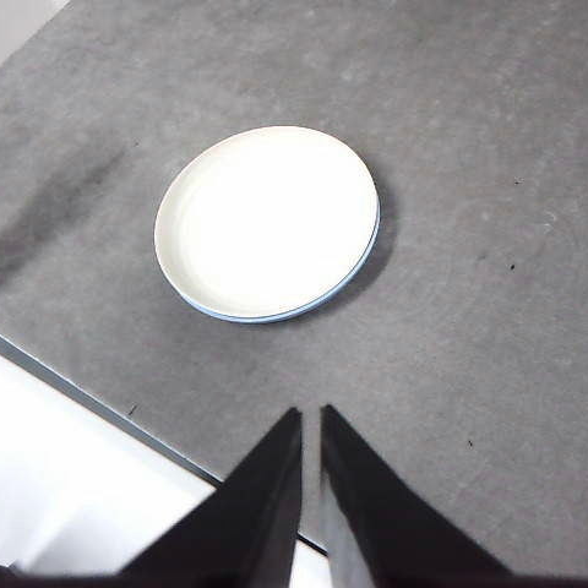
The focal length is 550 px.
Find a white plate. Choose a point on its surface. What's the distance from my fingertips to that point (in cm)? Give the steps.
Where the fingertips would meet: at (313, 424), depth ≈ 12.3 cm
White plate: at (267, 221), depth ≈ 51.1 cm
Forward = object depth − fingertip depth = 51.1 − 12.3 = 38.8 cm
Right of the fingertips ≈ -3.9 cm
Down from the fingertips ≈ -9.6 cm
Total distance = √(forward² + right² + down²) = √(38.8² + (-3.9)² + (-9.6)²) = 40.2 cm
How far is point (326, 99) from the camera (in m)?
0.594
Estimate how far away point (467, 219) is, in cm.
47.3
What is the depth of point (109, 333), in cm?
50.2
